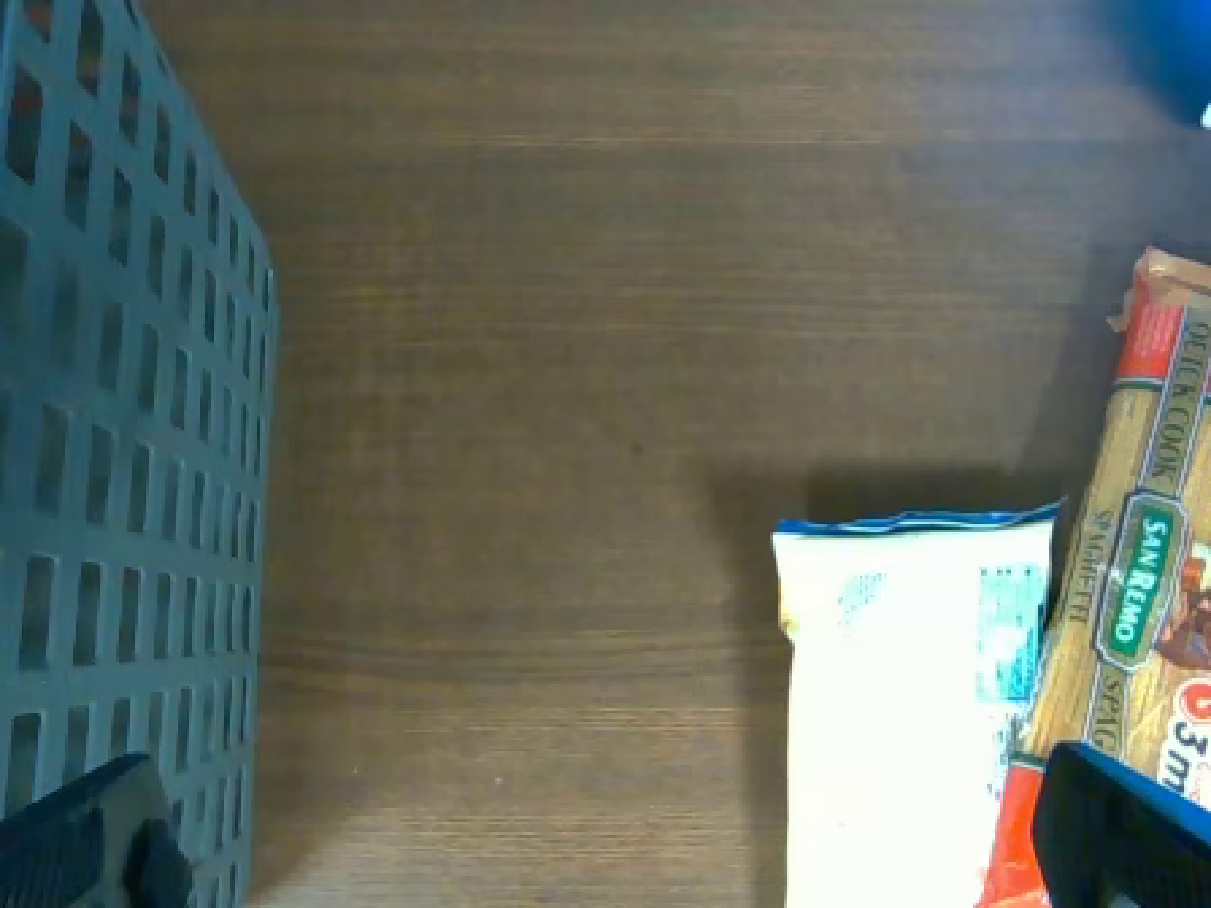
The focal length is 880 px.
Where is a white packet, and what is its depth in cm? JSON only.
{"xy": [915, 585], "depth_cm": 38.3}
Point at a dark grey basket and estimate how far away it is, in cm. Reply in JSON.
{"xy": [50, 585], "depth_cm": 21.5}
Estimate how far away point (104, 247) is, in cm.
24.3
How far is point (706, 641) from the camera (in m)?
0.41
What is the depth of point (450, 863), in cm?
39.8
